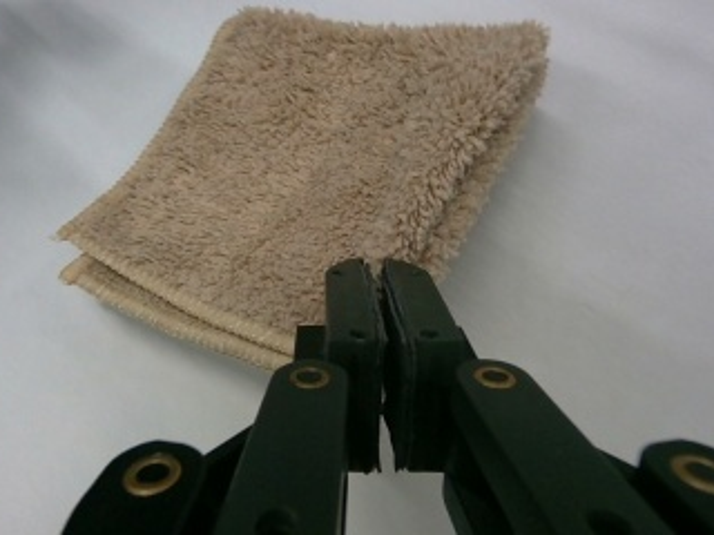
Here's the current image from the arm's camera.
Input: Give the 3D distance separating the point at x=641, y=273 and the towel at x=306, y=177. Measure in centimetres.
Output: 10.5 cm.
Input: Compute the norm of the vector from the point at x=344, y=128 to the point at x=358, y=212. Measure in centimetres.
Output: 4.3 cm.
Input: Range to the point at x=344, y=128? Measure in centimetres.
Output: 16.8 cm.
